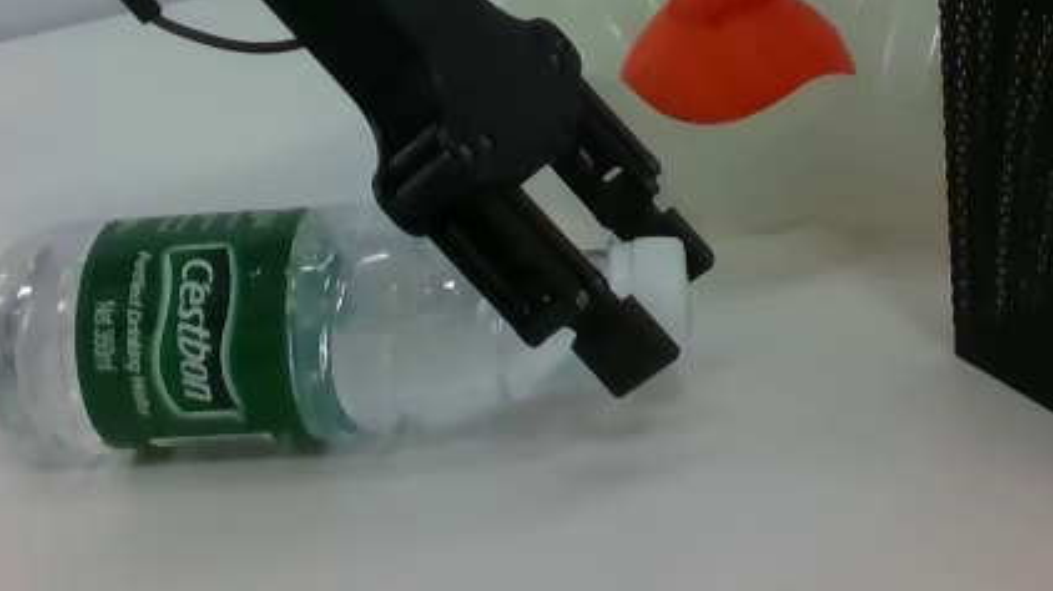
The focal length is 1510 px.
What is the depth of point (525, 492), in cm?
35.8
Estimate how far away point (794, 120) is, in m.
0.448
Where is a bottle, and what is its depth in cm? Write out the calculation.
Pixel: (305, 325)
Opposite edges: (271, 213), (286, 439)
Apparent size = sqrt((286 - 271)^2 + (439 - 213)^2) = 226 px
Actual size: about 5.6 cm
Depth = focal length * actual size / apparent size = 1510 * 5.6 / 226 = 37.4 cm
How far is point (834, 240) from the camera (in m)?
0.475
